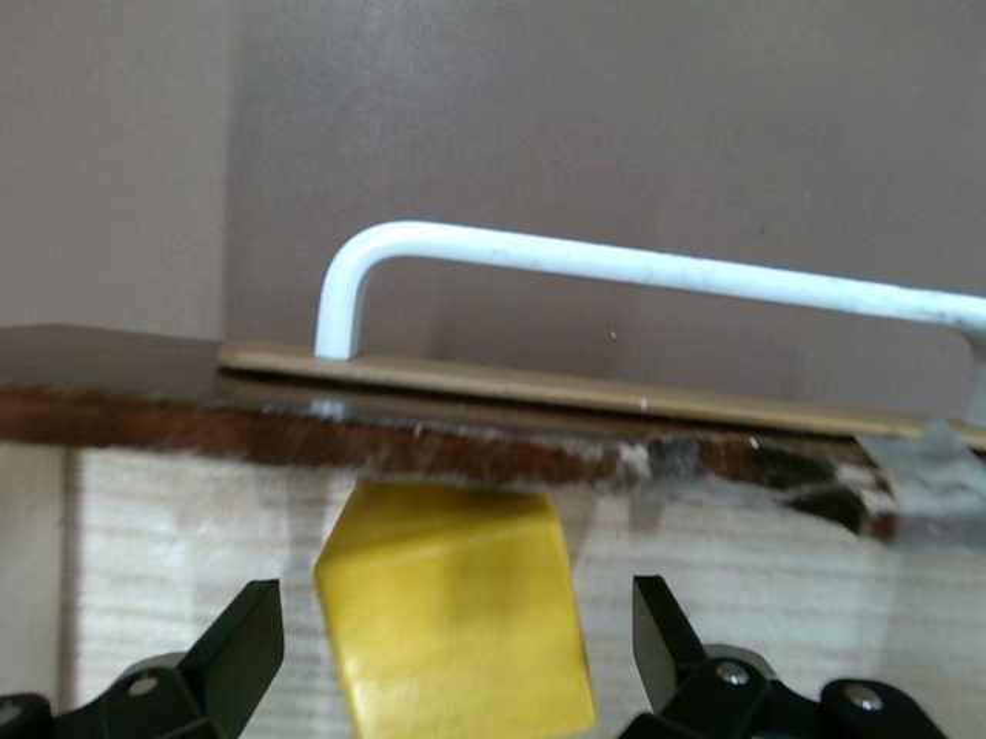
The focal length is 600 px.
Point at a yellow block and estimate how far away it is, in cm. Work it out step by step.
Location: (447, 591)
Opposite edges: (329, 630), (574, 591)
Apparent size = sqrt((574 - 329)^2 + (630 - 591)^2) = 248 px
Physical size: about 4.8 cm
Distance = focal length * physical size / apparent size = 600 * 4.8 / 248 = 11.6 cm
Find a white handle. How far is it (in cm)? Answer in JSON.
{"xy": [416, 239], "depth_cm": 12.2}
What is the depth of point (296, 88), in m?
0.239
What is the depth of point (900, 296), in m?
0.128
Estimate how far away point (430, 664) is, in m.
0.115
